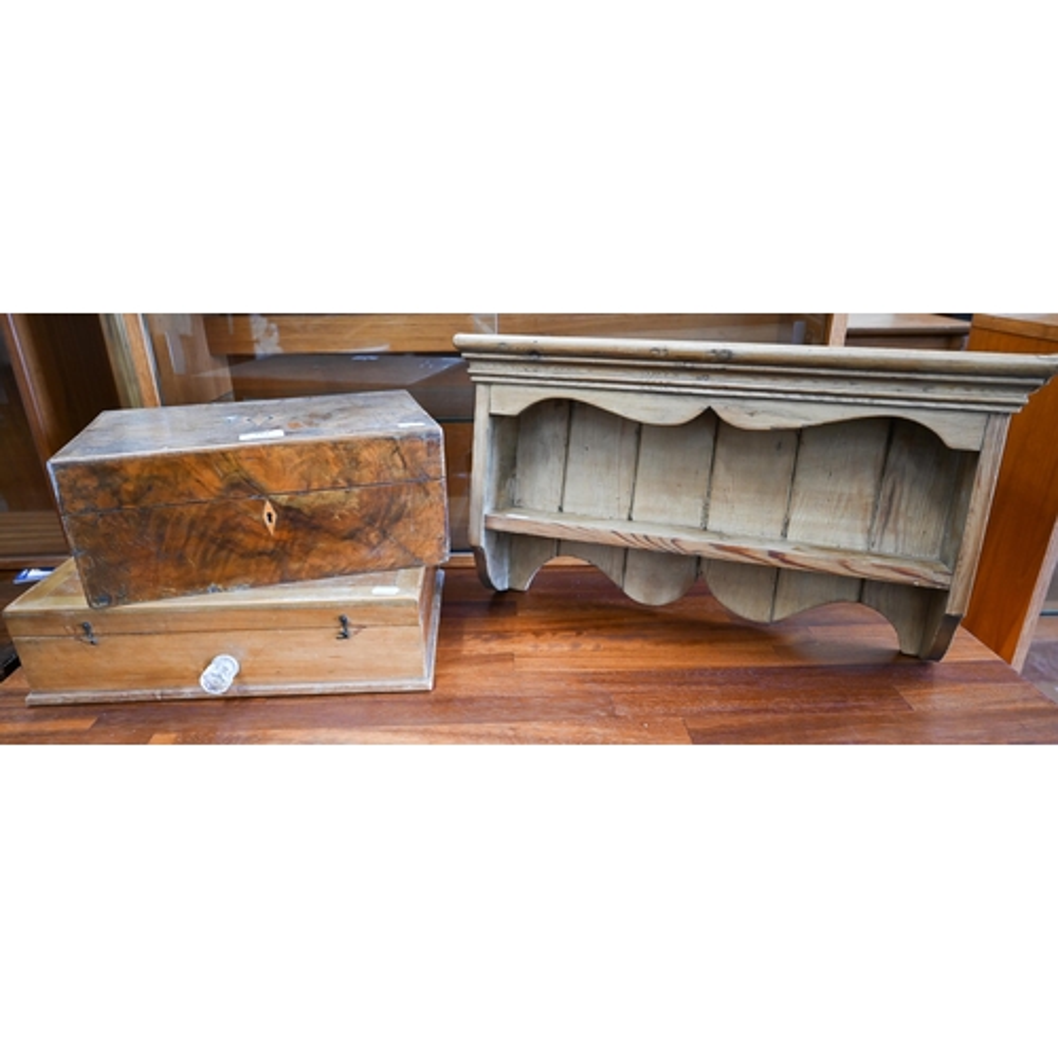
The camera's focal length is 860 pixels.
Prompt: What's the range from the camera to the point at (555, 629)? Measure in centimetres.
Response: 90.6 cm

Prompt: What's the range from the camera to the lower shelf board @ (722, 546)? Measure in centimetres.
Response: 80.5 cm

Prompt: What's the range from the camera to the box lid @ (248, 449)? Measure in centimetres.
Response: 75.6 cm

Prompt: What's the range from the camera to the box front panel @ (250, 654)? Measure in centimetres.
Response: 78.5 cm

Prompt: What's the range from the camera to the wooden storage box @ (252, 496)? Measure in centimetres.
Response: 77.0 cm

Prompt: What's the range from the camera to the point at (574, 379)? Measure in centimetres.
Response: 79.8 cm

